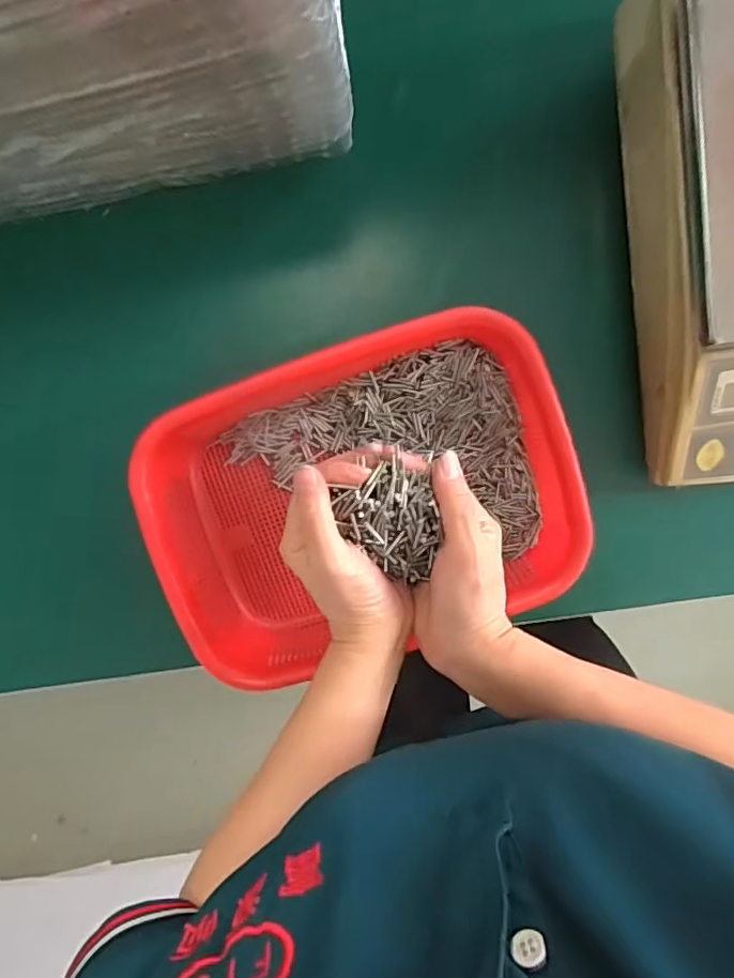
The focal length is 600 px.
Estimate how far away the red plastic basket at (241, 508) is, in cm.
43.0
